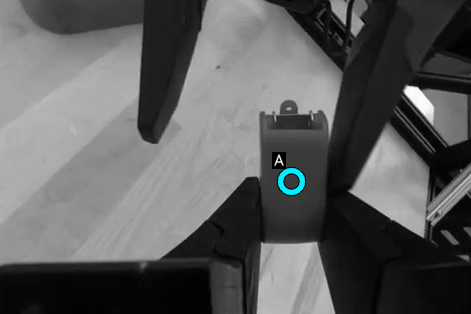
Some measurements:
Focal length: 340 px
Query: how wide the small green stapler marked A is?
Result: Just about 1.7 cm.
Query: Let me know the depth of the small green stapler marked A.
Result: The depth is 8.7 cm.
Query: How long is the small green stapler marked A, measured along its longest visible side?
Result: Estimated 3.9 cm.
